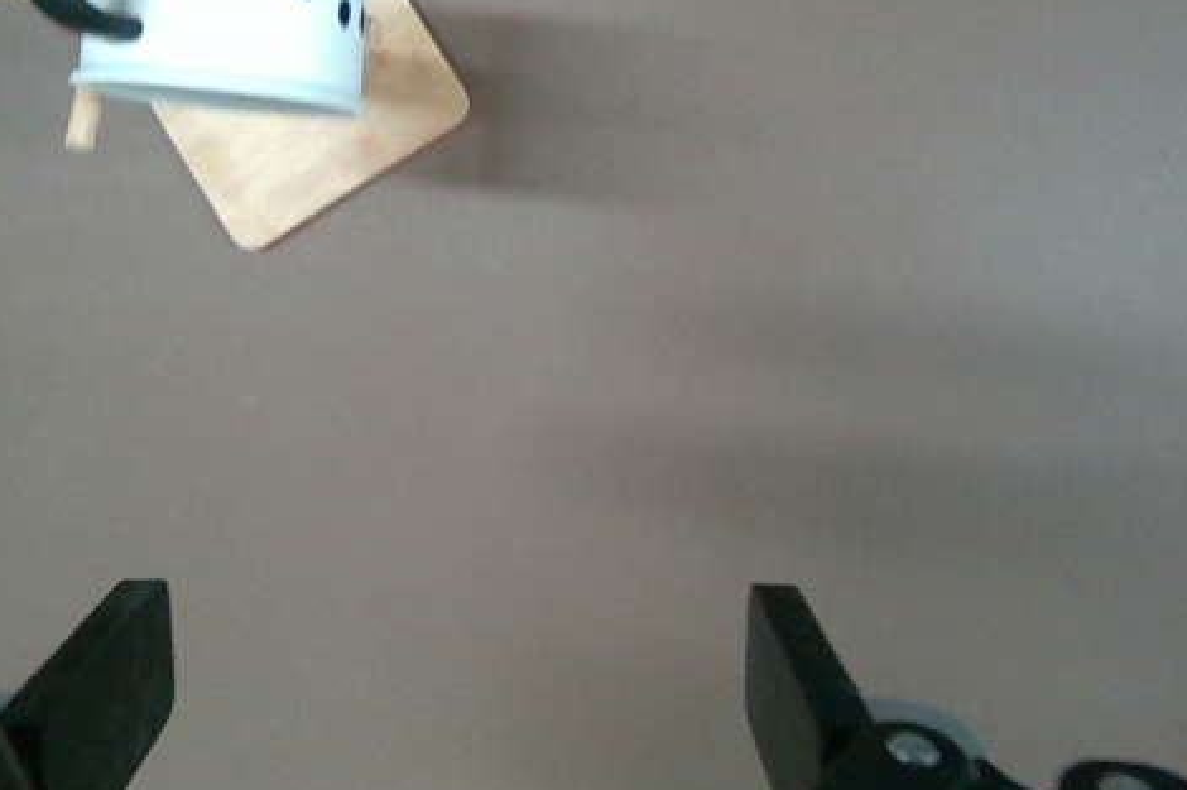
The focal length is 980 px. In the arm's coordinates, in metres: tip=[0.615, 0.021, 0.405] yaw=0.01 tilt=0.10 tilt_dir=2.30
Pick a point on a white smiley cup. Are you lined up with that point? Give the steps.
White smiley cup: at (213, 3)
Where the gripper would land: (553, 364)
Offset right in the picture: about -0.085 m
Offset up in the picture: about 0.139 m
Picture right, in the arm's axes = (cos(yaw), sin(yaw)) = (cos(0.01), sin(0.01)) = (1.000, 0.010)
Picture up, in the arm's axes = (-sin(yaw), cos(yaw)) = (-0.010, 1.000)
Move = offset right * picture right + offset up * picture up = -0.085 * (1.000, 0.010) + 0.139 * (-0.010, 1.000) = (-0.086, 0.138) m
Target = tip + move = (0.615, 0.021) + (-0.086, 0.138) = (0.529, 0.159) m
Distance to move = sqrt((-0.086)^2 + 0.138^2) = 0.163 m
Lined up (within 0.02 m)? 0.163 >= 0.02, so no
